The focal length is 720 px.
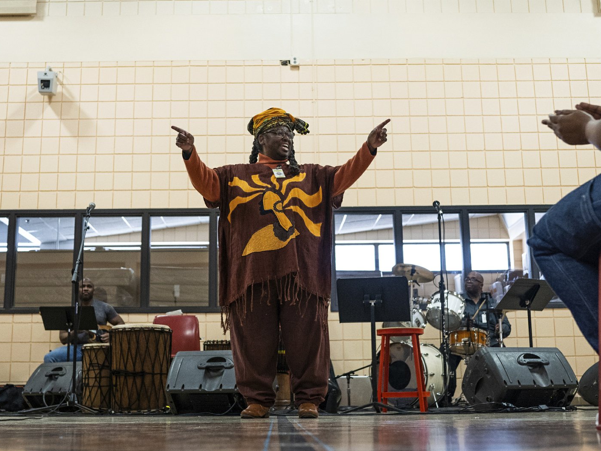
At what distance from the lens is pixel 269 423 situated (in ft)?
7.63

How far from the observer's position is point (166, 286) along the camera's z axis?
7.24 metres

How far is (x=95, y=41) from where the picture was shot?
7.72m

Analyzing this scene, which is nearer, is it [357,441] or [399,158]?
[357,441]

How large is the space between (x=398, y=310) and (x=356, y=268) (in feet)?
8.39

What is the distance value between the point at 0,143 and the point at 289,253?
549cm

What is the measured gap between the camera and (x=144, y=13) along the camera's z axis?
25.6 feet

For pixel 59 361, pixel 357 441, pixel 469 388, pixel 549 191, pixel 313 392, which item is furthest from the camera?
pixel 549 191

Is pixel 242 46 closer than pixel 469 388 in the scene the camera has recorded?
No

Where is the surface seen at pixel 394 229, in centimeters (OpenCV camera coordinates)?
(95, 4, 730)

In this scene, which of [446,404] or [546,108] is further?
[546,108]

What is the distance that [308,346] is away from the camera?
314 cm

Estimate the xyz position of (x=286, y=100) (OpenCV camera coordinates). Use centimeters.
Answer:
(-15, -132, 759)

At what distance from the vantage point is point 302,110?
7.57 m

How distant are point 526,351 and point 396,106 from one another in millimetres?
3530

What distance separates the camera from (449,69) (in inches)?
304

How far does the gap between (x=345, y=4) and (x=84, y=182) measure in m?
3.40

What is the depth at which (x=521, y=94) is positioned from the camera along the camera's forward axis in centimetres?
770

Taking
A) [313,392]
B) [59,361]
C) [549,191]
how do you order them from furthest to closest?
[549,191] > [59,361] > [313,392]

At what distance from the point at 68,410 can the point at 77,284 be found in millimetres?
1029

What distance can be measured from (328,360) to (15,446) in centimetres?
223

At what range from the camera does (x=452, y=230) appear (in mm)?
7840

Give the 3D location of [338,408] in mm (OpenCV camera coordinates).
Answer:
(287, 1366, 5375)
